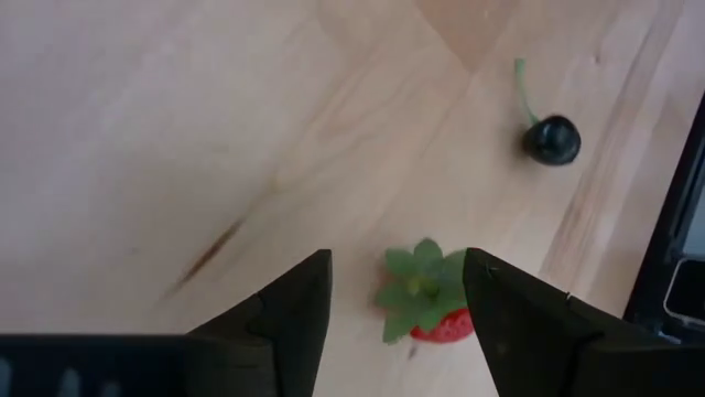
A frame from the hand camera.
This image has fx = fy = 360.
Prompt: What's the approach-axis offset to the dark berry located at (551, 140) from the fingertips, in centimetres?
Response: Approximately 6.4 centimetres.

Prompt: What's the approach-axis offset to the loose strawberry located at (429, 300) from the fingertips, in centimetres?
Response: Approximately 0.8 centimetres.

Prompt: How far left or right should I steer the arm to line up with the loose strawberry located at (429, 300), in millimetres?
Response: It comes to 15 millimetres to the right.

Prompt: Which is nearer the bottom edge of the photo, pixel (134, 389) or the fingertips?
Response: Pixel (134, 389) is nearer the bottom of the photo than the fingertips.

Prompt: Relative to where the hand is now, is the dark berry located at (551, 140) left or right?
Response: I'm going with right.

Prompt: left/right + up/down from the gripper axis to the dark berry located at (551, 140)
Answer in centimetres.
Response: Move 7.8 centimetres to the right and 2.7 centimetres up.

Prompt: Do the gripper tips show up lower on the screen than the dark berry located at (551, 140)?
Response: Yes.

